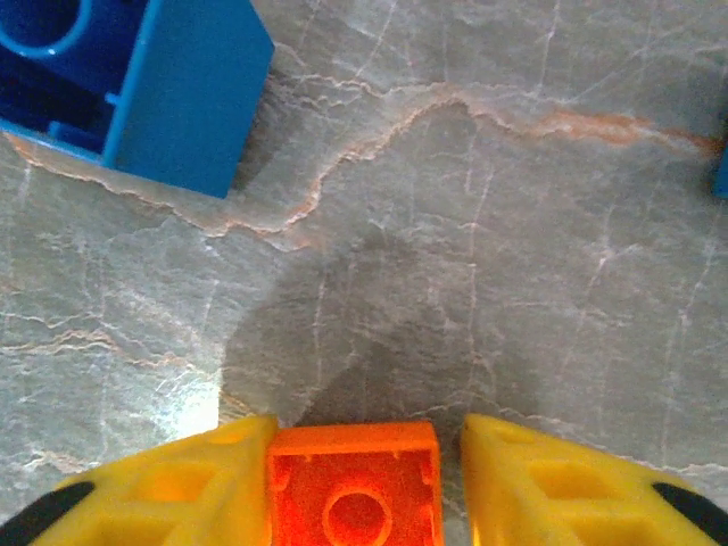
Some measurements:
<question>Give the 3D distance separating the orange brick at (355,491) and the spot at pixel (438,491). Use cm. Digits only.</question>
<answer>1.5</answer>
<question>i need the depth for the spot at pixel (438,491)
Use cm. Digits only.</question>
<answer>7.6</answer>
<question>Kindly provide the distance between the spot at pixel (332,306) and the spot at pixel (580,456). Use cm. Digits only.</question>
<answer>5.2</answer>
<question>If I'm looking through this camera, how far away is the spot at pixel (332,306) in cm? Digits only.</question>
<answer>9.3</answer>
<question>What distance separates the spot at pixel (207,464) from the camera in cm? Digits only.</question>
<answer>7.0</answer>
